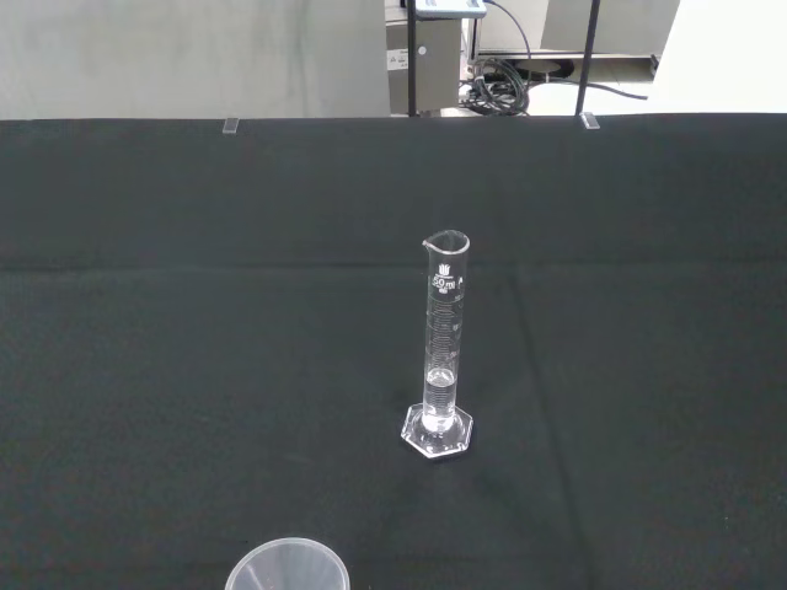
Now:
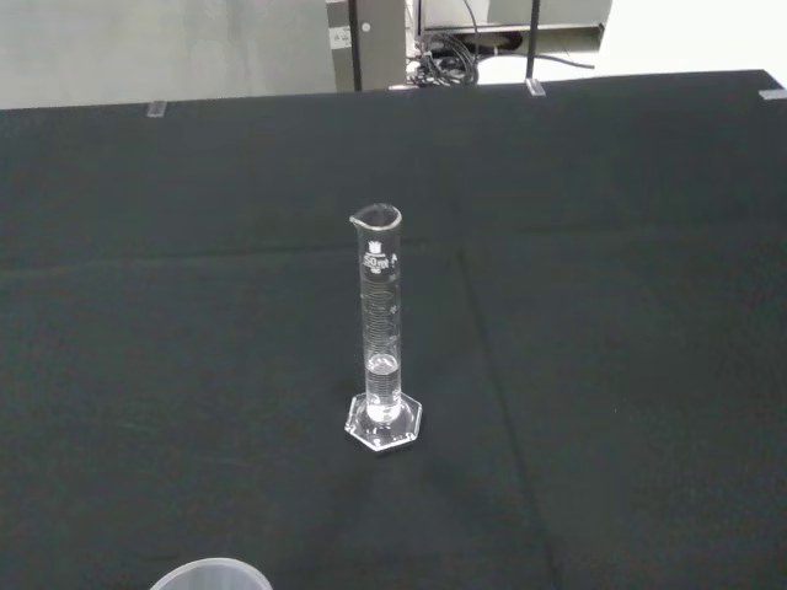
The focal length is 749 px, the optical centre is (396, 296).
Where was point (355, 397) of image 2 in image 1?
[412, 407]
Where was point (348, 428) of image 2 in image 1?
[404, 435]
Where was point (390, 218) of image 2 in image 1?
[459, 243]
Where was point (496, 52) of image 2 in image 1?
[547, 79]
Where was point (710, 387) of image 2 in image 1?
[748, 419]
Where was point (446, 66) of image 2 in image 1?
[498, 91]
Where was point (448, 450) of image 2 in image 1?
[496, 461]
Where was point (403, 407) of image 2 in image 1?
[456, 419]
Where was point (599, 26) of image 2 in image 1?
[652, 57]
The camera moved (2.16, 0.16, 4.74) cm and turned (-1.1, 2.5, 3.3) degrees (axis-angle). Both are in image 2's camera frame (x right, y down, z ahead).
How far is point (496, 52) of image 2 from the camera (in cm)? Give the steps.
Same point in image 1: (547, 79)
Lens distortion: small
With the camera's turn undone = (547, 79) rotated by (1.1, -2.5, -3.3) degrees = (501, 58)
Parallax in y = 58 − 52 = 6 px, too small to triangulate
Estimated depth ≈ 284.5 cm
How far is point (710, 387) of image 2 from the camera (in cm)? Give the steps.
Same point in image 1: (748, 419)
Lens distortion: small
With the camera's turn undone = (748, 419) rotated by (1.1, -2.5, -3.3) degrees = (714, 383)
Parallax in x = 714 − 710 = 4 px, too small to triangulate
Estimated depth ≈ 61.6 cm
